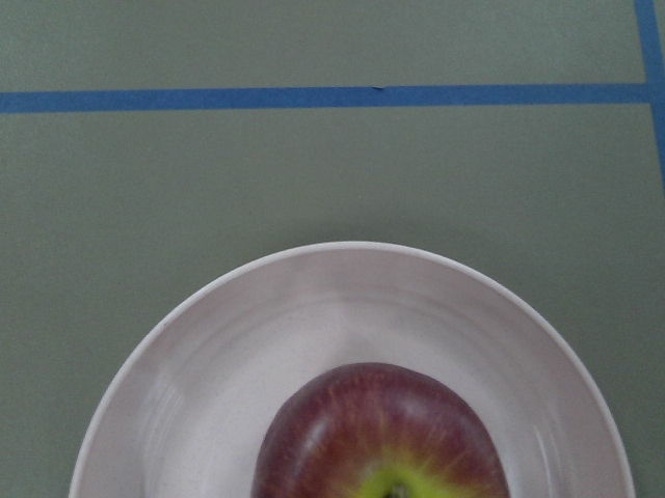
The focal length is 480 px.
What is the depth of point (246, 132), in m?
0.217
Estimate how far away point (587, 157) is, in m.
0.220
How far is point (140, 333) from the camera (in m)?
0.202
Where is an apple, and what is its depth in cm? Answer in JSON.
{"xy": [370, 430], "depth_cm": 13.3}
